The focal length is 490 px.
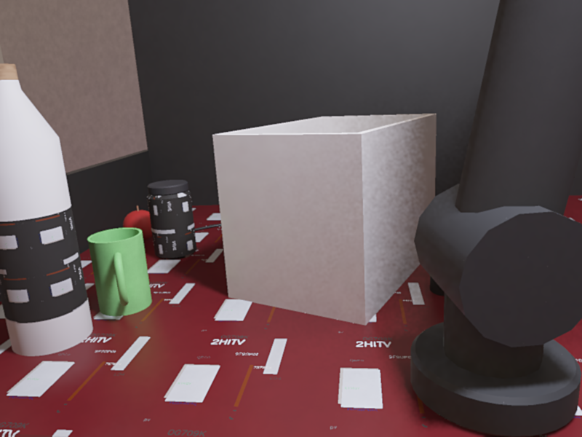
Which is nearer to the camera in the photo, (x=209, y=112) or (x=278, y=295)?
(x=278, y=295)

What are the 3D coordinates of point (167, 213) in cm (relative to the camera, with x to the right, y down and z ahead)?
(-20.4, -0.8, 80.4)

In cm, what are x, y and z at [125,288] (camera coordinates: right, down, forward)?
(-20.0, 8.5, 58.6)

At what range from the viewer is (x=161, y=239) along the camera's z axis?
818 mm

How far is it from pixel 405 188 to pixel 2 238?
0.481 meters

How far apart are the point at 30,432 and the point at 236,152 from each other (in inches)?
14.03

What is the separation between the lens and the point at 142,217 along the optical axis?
931 mm

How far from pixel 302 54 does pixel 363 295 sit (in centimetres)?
72.0

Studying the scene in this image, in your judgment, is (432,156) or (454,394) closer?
(454,394)

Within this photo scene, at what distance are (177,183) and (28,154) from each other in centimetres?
33.7

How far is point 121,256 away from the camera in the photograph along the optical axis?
1.991ft

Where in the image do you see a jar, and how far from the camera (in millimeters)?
(172,219), 808 millimeters

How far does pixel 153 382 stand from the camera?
0.475 meters

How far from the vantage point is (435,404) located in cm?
40.0

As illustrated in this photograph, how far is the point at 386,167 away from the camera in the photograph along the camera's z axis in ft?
1.907

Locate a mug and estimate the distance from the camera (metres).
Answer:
(116, 259), 0.585 metres

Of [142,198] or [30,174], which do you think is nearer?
[30,174]

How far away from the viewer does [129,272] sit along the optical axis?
2.032 ft

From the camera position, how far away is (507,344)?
0.362 metres
